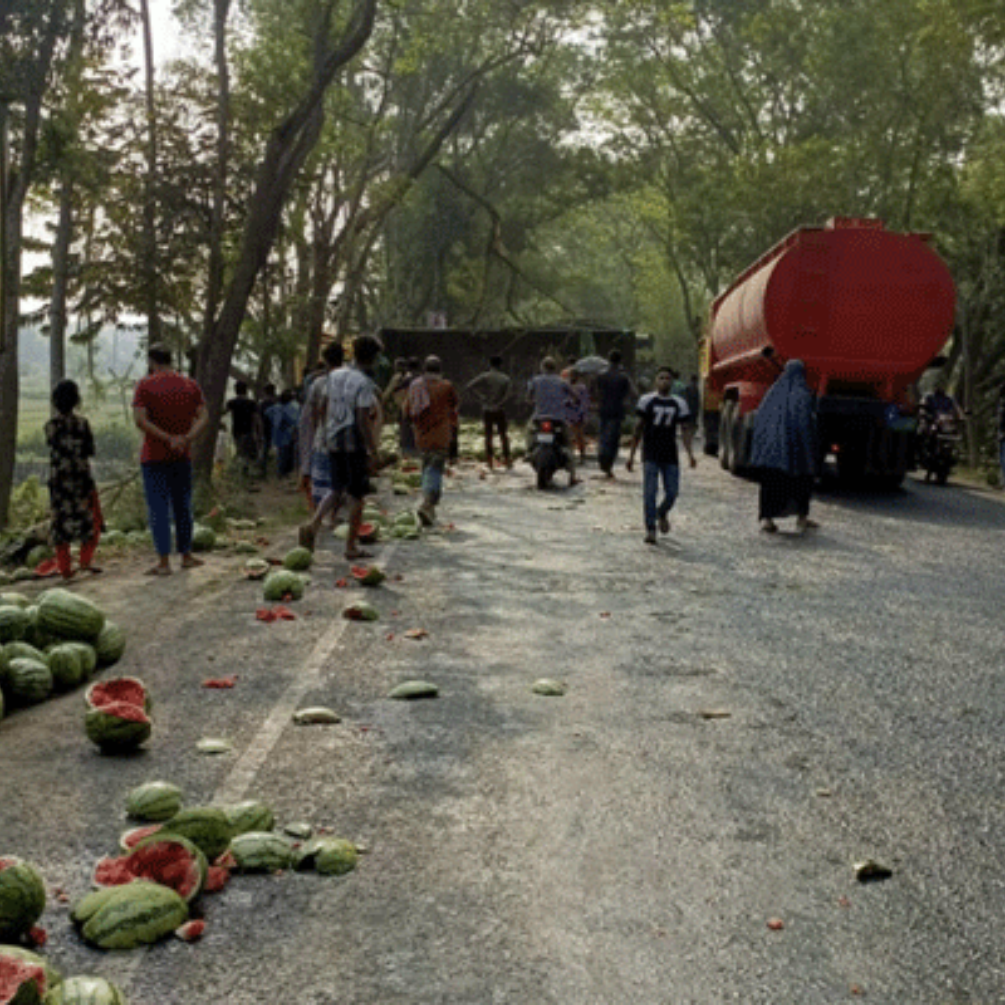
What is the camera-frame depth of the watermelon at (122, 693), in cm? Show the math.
Edges: (86, 693), (151, 698)
Physical size parallel to the image plane ≈ 32.1 cm
Size in pixels = √((151 - 86)² + (698 - 693)²) = 65 px
Focal length ≈ 1480 px
Depth = focal length · physical size / size in pixels = 1480 · 32.1 / 65 = 730.9 cm
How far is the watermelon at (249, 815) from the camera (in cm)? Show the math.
Edges: (226, 818), (274, 814)
Physical size parallel to the image plane ≈ 18.0 cm
Size in pixels = √((274 - 226)² + (818 - 814)²) = 48 px
Depth = focal length · physical size / size in pixels = 1480 · 18.0 / 48 = 555.0 cm
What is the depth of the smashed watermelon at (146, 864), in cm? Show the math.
Edges: (97, 864), (205, 882)
Physical size parallel to the image plane ≈ 37.2 cm
Size in pixels = √((205 - 97)² + (882 - 864)²) = 109 px
Depth = focal length · physical size / size in pixels = 1480 · 37.2 / 109 = 505.1 cm
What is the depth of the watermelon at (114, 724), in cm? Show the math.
Edges: (84, 728), (152, 728)
Physical size parallel to the image plane ≈ 31.4 cm
Size in pixels = 152 - 84 = 68 px
Depth = focal length · physical size / size in pixels = 1480 · 31.4 / 68 = 683.4 cm
